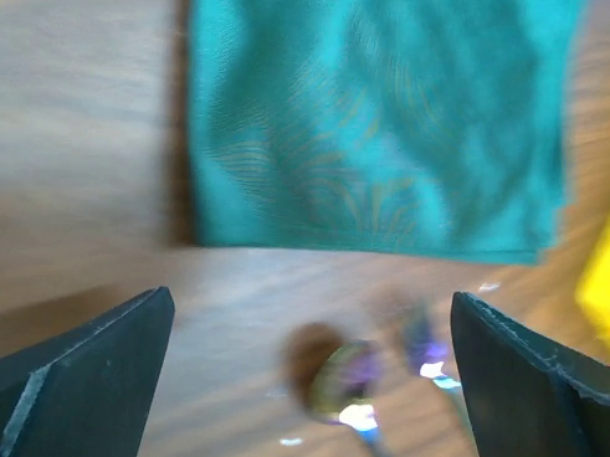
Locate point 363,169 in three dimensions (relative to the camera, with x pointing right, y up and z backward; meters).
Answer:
(0.028, 0.028, -0.230)

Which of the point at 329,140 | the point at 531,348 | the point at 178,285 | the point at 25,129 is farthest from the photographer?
the point at 329,140

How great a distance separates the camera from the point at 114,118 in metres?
0.177

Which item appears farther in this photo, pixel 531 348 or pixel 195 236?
pixel 195 236

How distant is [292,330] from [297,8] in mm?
143

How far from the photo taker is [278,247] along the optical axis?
212 mm

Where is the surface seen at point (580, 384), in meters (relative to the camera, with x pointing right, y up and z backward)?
(0.046, -0.026, -0.077)

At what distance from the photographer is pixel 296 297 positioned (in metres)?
0.223

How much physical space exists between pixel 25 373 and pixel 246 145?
0.423 ft

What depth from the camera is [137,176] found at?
182mm

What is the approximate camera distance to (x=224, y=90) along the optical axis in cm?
19.2

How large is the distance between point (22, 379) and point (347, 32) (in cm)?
19.2

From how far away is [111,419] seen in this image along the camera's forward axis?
11.0 cm

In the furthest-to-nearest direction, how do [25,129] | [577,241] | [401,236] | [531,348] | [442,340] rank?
[577,241], [442,340], [401,236], [25,129], [531,348]

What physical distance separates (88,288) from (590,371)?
15.9cm

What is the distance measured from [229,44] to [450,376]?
8.58 inches

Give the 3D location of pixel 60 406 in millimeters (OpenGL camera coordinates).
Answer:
(-44, -32, -90)

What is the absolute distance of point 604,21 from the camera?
0.341 m

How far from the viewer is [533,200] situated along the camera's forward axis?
0.307m

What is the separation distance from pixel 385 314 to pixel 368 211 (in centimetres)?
5.7

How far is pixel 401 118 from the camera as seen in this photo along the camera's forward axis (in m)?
0.241

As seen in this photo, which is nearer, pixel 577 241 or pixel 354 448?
pixel 354 448
